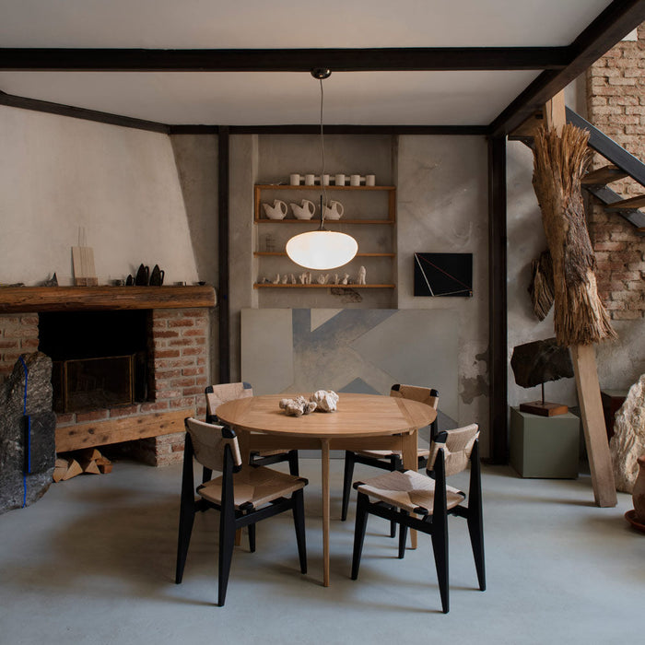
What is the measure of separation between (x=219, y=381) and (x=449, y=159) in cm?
270

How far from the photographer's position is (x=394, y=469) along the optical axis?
3.35 metres

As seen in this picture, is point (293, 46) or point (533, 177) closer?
point (293, 46)

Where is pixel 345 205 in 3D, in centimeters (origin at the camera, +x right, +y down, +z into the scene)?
(21, -104, 508)

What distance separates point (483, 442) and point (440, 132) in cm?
262

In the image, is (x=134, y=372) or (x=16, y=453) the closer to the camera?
(x=16, y=453)

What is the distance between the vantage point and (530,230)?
15.7ft

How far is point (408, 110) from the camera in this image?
4395mm

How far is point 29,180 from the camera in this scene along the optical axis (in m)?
3.96

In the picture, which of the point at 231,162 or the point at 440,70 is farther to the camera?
the point at 231,162

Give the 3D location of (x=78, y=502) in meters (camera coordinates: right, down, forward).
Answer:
(-1.60, 1.18, 3.75)

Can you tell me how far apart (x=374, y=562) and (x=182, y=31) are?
9.74 feet

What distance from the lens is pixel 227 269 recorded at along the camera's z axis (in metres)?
4.82

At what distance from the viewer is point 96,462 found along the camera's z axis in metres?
4.37

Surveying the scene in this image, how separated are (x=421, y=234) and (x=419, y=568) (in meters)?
2.80

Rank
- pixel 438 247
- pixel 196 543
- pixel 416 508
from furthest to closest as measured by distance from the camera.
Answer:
pixel 438 247, pixel 196 543, pixel 416 508

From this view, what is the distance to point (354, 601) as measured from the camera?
2539mm

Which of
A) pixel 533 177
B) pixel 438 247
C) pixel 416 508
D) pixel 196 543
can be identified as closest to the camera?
pixel 416 508

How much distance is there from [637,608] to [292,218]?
3681 millimetres

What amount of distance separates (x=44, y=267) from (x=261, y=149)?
6.87ft

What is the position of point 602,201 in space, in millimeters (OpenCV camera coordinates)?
(2211, -958, 4516)

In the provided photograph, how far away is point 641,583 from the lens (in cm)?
270

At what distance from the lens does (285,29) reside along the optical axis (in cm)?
303
